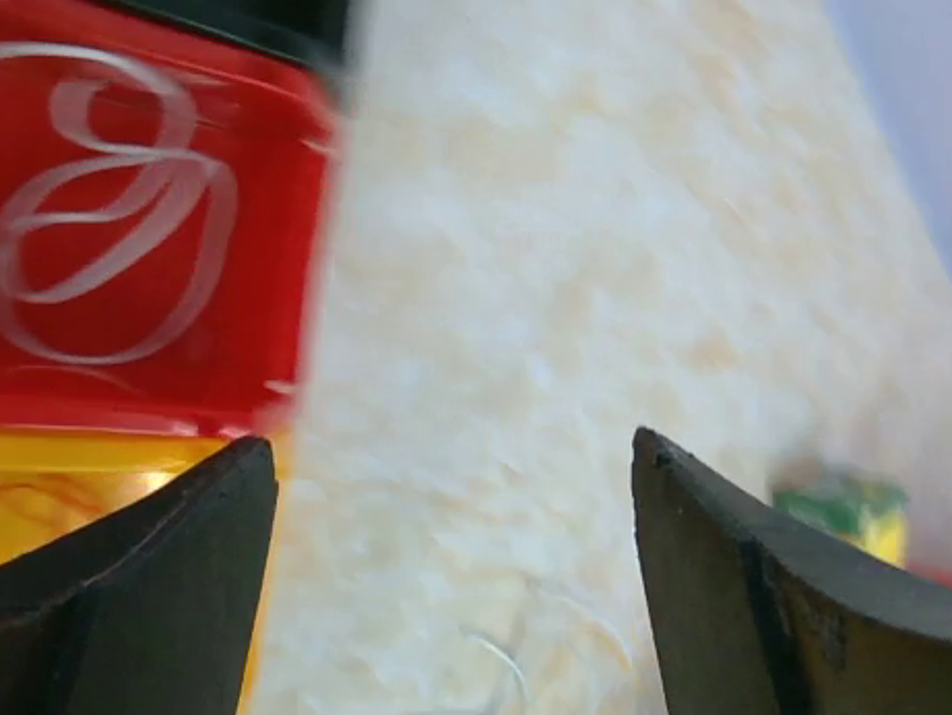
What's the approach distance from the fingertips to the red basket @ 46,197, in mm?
Roughly 142 millimeters.
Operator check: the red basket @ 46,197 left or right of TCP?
Hmm, left.
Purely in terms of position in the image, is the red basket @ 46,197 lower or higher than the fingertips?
The red basket @ 46,197 is higher in the image.
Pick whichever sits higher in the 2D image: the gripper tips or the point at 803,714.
In the 2D image, the gripper tips appear higher than the point at 803,714.
